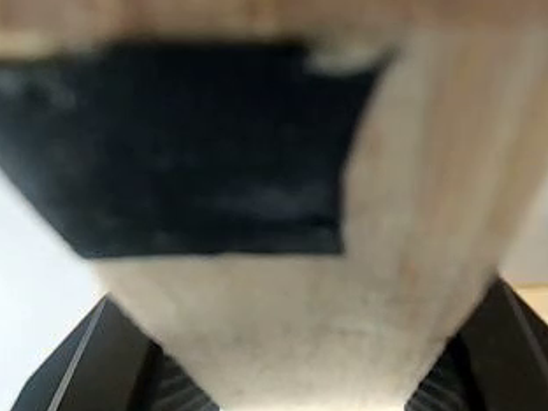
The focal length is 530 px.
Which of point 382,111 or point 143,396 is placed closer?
point 382,111

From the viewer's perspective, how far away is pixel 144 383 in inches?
2.45

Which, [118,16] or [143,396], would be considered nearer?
[118,16]

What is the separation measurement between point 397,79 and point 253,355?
0.04 meters

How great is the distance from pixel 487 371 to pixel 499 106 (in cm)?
3.8

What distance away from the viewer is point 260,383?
0.07m

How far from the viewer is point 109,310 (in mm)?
72

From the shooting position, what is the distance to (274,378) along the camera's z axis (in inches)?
2.67

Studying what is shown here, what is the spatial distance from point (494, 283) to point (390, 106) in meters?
0.05

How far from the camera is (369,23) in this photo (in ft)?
0.10

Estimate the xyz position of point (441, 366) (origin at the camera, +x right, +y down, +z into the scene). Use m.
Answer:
(0.021, 0.020, 0.065)

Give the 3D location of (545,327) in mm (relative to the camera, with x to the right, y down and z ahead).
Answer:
(34, 15, 67)

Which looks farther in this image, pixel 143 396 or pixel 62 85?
pixel 143 396

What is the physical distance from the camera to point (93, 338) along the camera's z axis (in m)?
0.07

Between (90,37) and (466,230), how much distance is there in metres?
0.03

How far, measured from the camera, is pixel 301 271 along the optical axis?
48 mm

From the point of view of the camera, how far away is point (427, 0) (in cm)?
3.1
